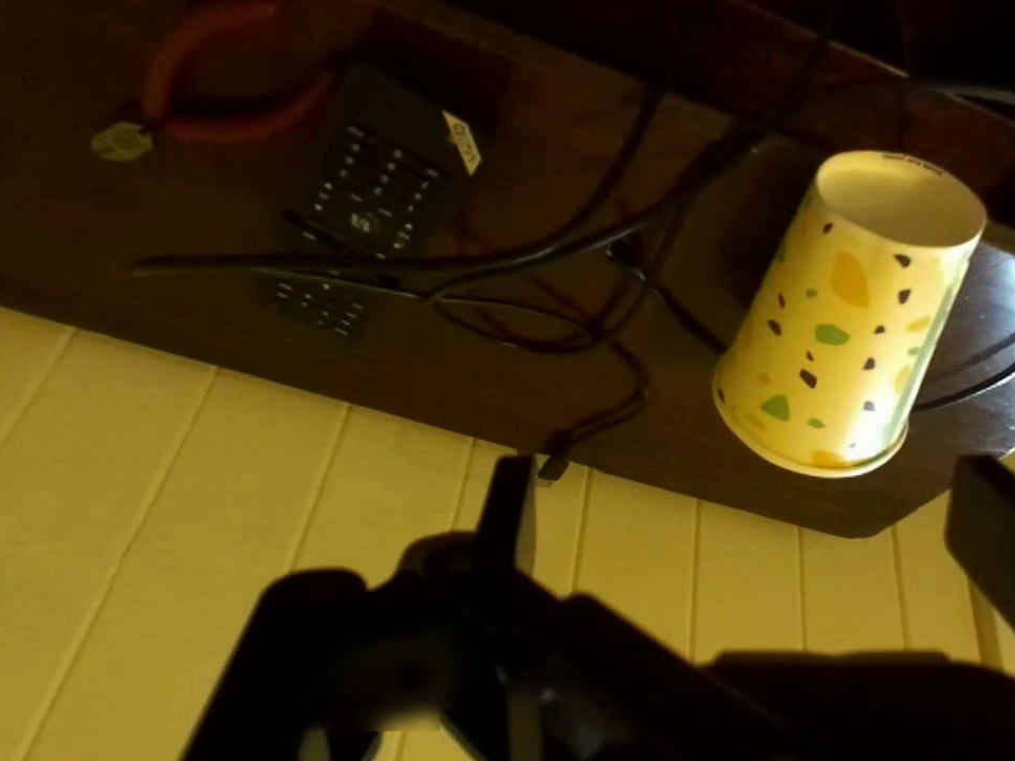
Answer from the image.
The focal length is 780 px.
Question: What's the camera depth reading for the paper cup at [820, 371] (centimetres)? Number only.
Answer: 29.1

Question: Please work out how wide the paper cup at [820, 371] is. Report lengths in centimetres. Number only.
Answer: 6.7

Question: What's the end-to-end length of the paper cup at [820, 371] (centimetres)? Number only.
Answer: 12.9

